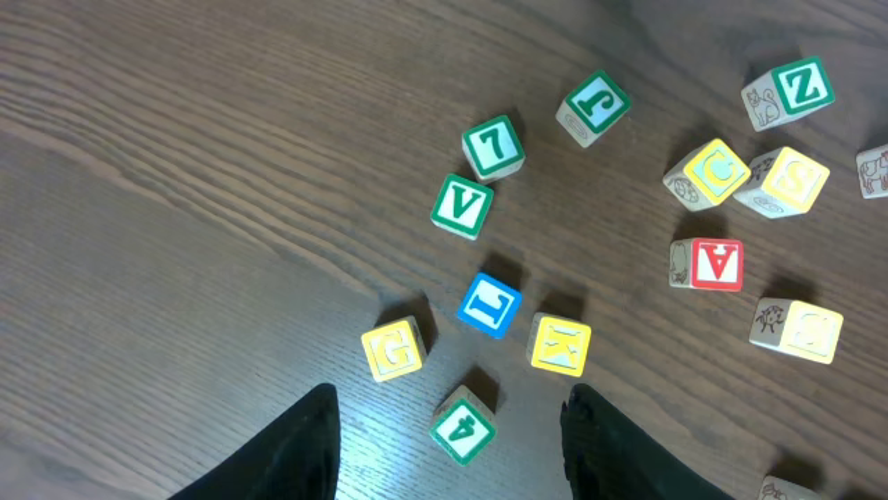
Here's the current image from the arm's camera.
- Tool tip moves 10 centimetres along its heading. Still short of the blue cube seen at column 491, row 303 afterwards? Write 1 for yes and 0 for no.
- 1
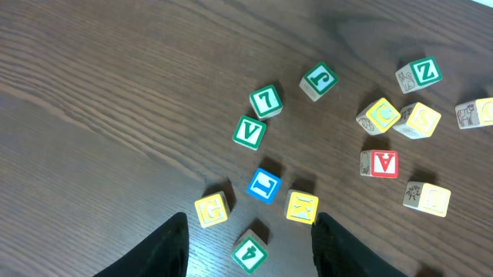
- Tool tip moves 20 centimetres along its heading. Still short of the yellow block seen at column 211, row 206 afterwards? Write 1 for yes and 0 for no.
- 0
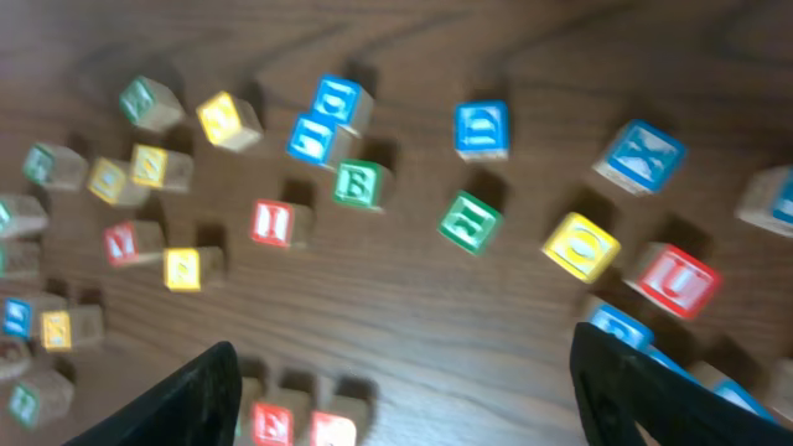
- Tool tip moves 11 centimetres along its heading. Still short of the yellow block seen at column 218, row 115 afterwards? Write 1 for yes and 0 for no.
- 1
